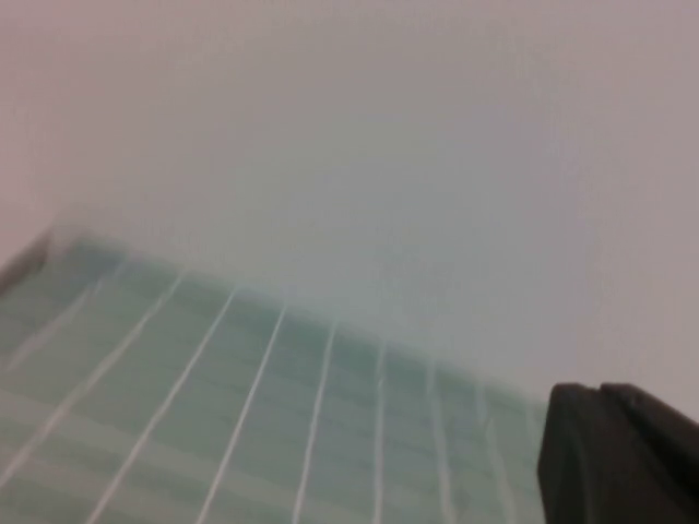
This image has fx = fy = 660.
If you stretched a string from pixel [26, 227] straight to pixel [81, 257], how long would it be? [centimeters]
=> The vector from pixel [26, 227] to pixel [81, 257] has a length of 4.6 centimeters.
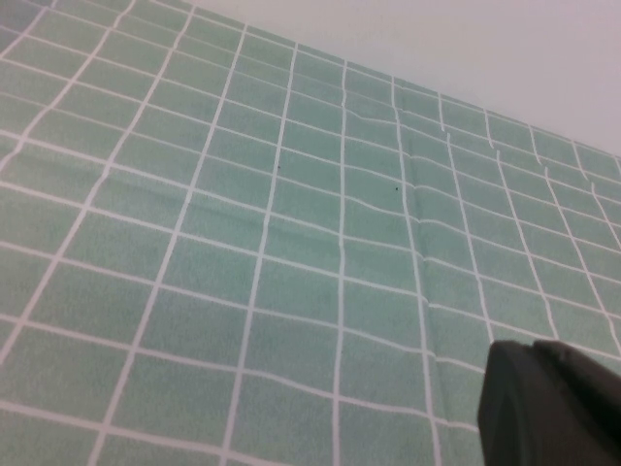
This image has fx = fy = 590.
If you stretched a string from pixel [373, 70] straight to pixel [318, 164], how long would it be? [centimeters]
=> The vector from pixel [373, 70] to pixel [318, 164] has a length of 24.4 centimeters.
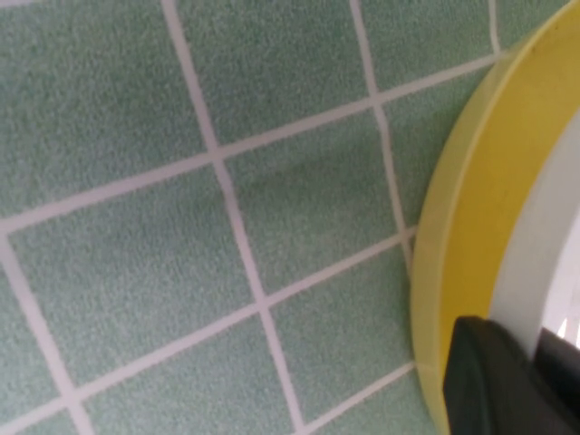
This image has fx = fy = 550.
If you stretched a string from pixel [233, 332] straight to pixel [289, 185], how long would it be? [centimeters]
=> The vector from pixel [233, 332] to pixel [289, 185] has a length of 4.4 centimeters.
